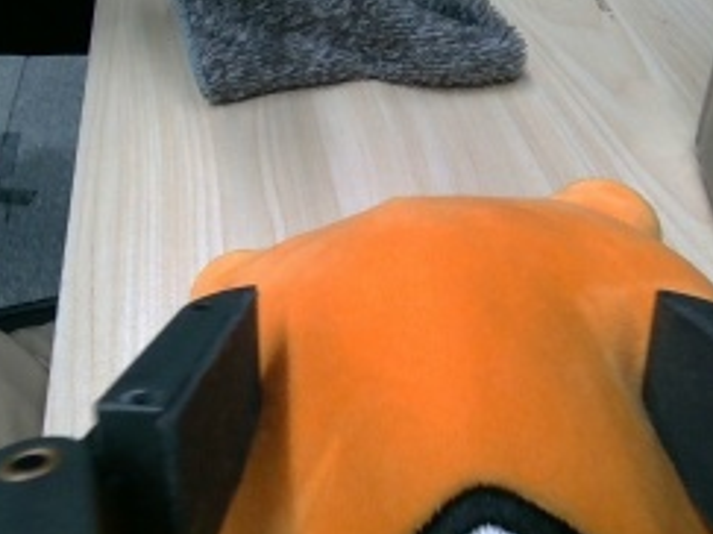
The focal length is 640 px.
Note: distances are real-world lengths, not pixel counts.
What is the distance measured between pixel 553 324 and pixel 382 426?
0.099 feet

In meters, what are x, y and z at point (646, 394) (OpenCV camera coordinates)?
(0.043, 0.019, 0.092)

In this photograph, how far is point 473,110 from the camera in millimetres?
280

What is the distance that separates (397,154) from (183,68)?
12.4 centimetres

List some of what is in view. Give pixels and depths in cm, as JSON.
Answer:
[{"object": "round orange plush toy", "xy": [473, 374], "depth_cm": 8.6}]

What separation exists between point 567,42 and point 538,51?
0.053ft

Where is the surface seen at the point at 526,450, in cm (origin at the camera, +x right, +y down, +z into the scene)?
(2.2, 2.4, 8.0)

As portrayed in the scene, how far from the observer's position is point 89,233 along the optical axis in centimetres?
25.2

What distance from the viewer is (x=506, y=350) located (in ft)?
0.291

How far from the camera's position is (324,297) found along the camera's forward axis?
0.105 m

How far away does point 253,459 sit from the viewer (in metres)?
0.092

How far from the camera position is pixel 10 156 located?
1.350 meters

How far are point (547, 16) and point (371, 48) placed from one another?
0.329 feet

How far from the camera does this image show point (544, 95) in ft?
0.925

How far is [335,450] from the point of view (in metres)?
0.086

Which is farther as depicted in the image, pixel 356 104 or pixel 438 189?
pixel 356 104

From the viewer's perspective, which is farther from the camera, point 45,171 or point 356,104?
point 45,171

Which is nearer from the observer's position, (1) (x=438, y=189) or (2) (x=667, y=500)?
(2) (x=667, y=500)
